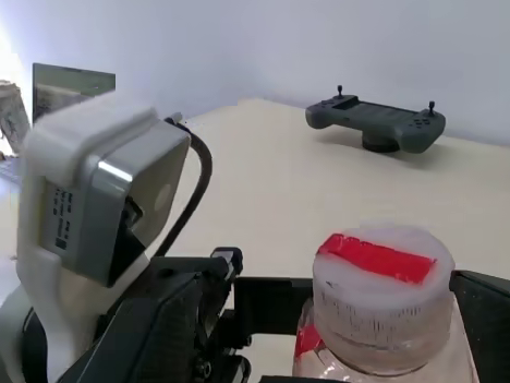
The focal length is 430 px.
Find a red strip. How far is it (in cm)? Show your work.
Position in the image: (410, 267)
Endpoints: (323, 244), (428, 273)
Apparent size = √((428 − 323)² + (273 − 244)²) = 109 px
Actual size ≈ 2.8 cm
Depth = focal length × actual size / apparent size = 430 × 2.8 / 109 = 11.0 cm
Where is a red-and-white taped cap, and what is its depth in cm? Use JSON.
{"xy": [383, 297], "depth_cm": 10.0}
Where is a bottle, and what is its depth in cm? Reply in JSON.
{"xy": [380, 327], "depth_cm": 10.2}
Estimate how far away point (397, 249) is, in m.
0.110
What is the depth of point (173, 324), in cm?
8.2
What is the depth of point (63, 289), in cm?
12.0
